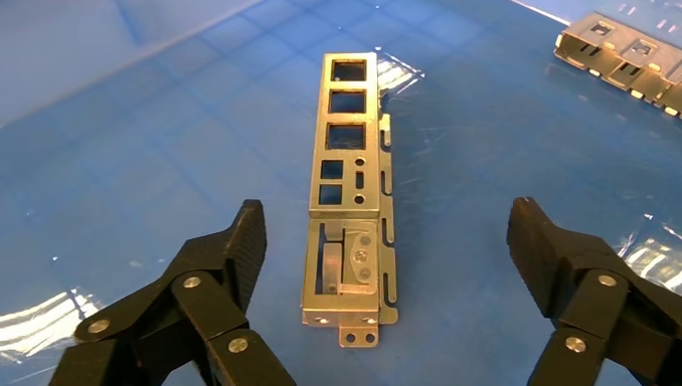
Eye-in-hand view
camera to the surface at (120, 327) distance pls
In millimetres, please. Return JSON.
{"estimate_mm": 100}
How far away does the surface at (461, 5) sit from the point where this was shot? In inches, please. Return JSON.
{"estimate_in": 10.7}
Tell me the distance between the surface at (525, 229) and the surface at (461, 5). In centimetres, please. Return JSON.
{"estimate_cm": 18.4}
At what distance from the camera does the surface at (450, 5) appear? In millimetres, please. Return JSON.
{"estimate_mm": 273}
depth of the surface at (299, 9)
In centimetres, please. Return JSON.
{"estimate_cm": 27.9}
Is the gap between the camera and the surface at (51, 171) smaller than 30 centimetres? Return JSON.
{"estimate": true}
